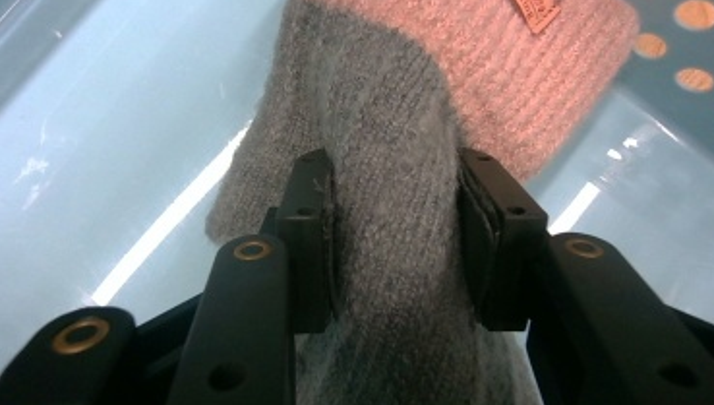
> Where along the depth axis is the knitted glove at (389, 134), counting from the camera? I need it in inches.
About 3.5 inches.
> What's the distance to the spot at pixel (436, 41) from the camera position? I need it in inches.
About 3.7 inches.
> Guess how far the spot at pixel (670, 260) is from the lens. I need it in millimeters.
About 130 millimeters.
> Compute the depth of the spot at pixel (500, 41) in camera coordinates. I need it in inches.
About 3.7 inches.
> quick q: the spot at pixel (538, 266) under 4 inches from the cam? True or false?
True.
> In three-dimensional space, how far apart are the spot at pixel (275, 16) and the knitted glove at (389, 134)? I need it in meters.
About 0.078 meters.
